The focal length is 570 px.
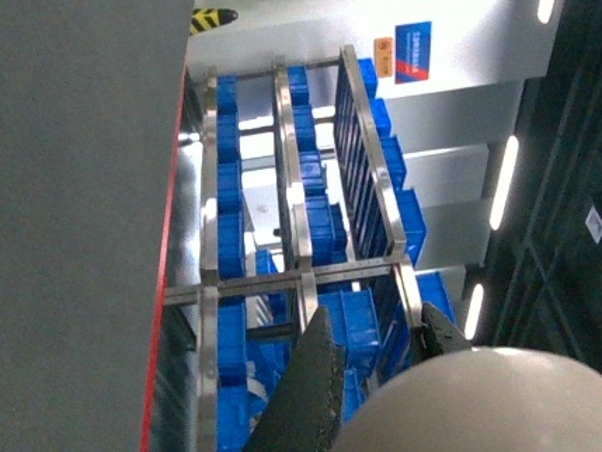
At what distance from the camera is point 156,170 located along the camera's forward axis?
77.7 cm

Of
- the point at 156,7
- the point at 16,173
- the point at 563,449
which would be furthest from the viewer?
the point at 156,7

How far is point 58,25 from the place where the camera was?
0.516m

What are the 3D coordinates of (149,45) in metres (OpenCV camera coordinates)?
(-0.222, -0.266, 0.821)

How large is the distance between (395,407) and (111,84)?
0.637 m

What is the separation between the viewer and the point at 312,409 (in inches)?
3.29

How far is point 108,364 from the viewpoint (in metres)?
0.527

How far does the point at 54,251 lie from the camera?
1.483 feet

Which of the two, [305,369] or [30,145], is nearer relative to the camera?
[305,369]

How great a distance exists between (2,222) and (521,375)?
38.4cm

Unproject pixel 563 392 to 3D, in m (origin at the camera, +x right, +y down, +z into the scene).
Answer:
(0.034, 0.022, 0.074)

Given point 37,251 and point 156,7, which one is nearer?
point 37,251

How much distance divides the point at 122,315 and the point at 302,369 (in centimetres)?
52.7

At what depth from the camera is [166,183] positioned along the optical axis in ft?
2.646

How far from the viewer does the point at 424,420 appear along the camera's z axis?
74 mm

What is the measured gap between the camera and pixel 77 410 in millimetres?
454

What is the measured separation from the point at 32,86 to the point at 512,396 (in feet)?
1.544

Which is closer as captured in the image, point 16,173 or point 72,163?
point 16,173

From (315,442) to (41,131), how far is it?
0.446 m

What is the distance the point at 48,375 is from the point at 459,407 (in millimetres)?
406

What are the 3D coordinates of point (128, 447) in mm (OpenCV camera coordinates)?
(-161, 207, 544)

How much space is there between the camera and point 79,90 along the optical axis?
54.6 cm

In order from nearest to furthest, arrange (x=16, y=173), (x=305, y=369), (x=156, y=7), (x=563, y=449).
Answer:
(x=563, y=449)
(x=305, y=369)
(x=16, y=173)
(x=156, y=7)
